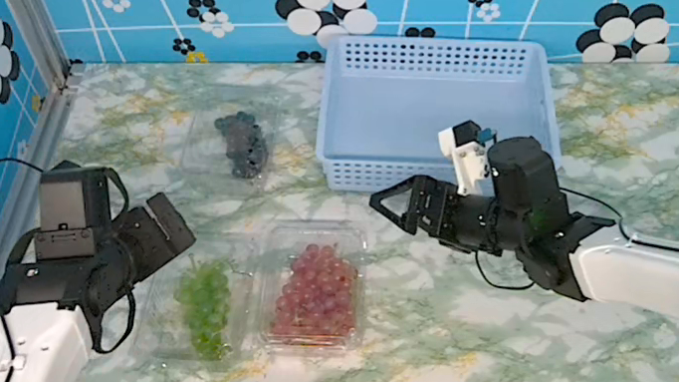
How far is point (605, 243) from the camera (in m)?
0.68
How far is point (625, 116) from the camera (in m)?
1.17
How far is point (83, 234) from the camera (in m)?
0.63
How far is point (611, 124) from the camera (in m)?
1.16
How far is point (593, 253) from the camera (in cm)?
67.4
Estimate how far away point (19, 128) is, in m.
1.17
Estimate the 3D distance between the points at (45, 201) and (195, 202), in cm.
44.0
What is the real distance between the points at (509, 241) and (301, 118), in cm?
47.6
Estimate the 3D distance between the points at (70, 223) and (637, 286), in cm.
48.9
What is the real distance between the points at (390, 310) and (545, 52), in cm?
47.4
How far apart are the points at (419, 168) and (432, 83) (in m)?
0.23
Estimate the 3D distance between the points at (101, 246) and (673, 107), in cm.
90.8
